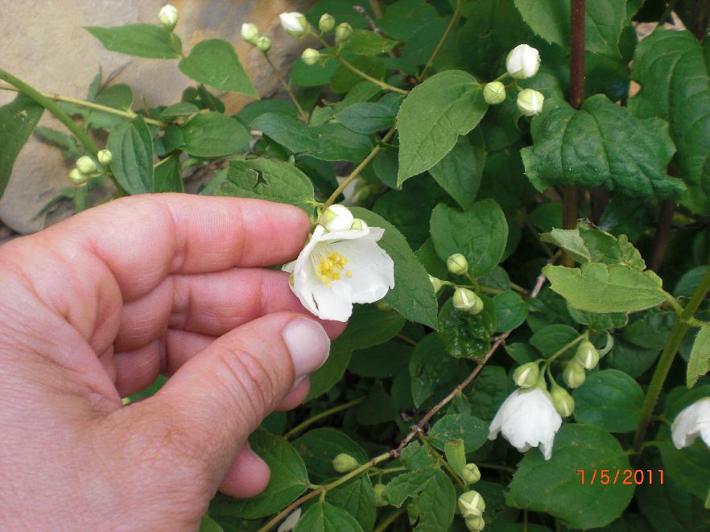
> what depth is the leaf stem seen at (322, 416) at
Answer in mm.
377 mm
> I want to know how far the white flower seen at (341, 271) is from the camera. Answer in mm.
305 mm
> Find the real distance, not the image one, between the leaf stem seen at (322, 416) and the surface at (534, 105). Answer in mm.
154 mm
